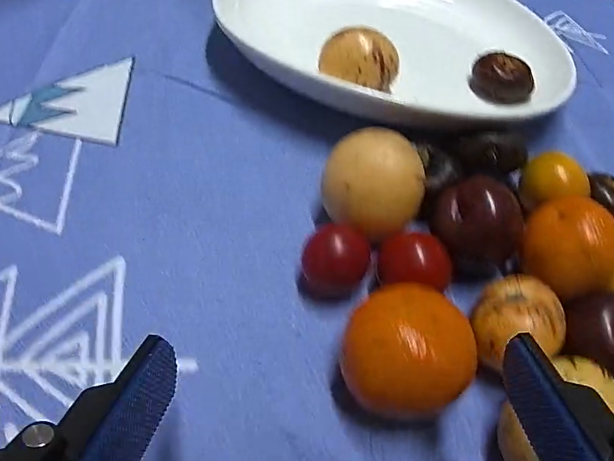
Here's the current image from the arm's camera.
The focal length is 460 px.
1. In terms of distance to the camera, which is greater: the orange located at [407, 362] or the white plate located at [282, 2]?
The white plate
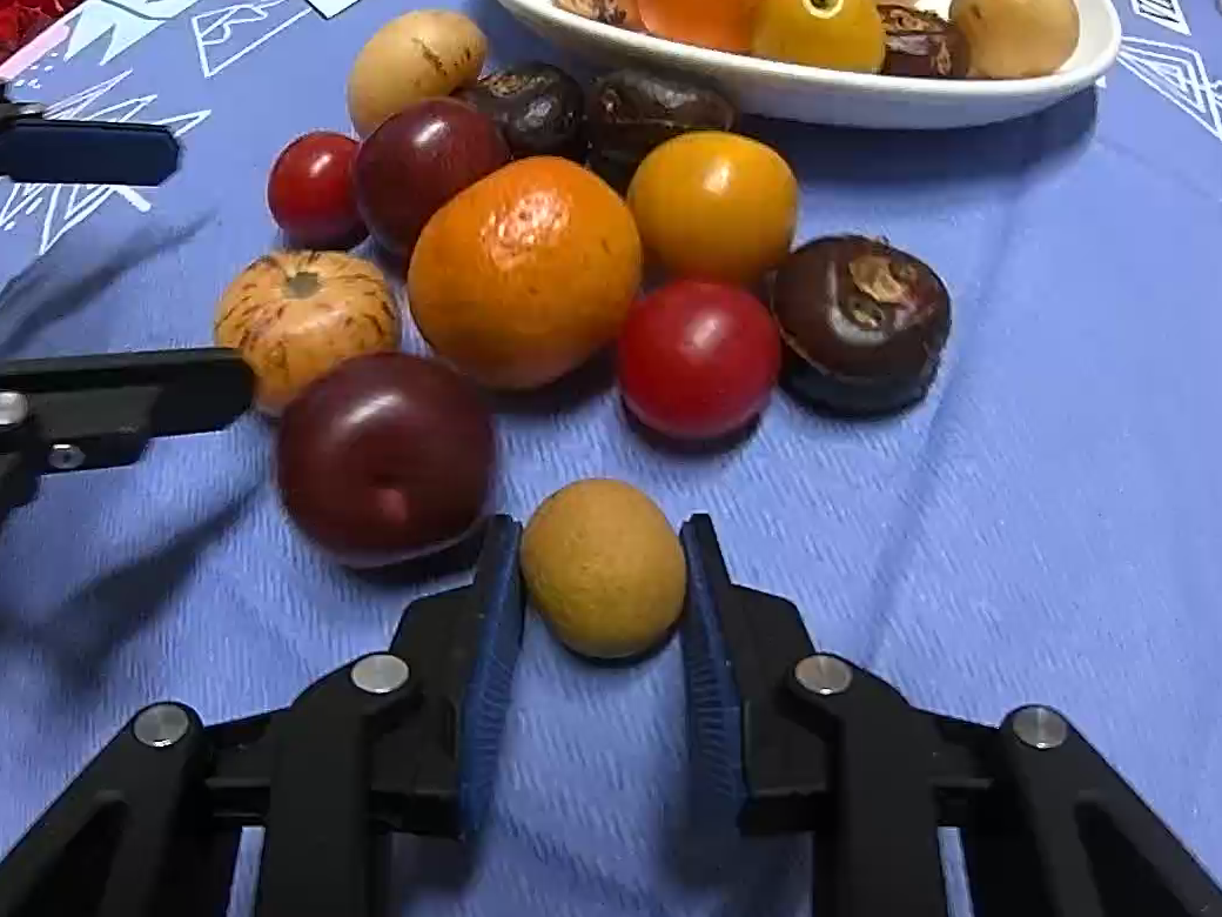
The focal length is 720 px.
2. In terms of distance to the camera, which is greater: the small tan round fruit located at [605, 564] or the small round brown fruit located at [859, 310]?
The small round brown fruit
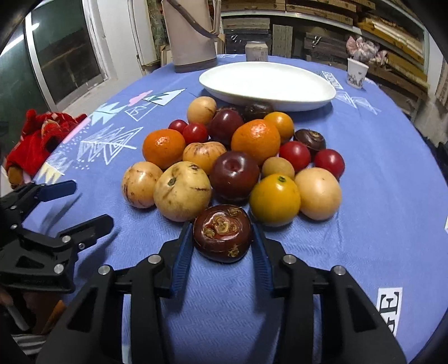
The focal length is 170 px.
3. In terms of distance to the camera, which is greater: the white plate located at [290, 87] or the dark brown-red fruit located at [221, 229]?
The white plate
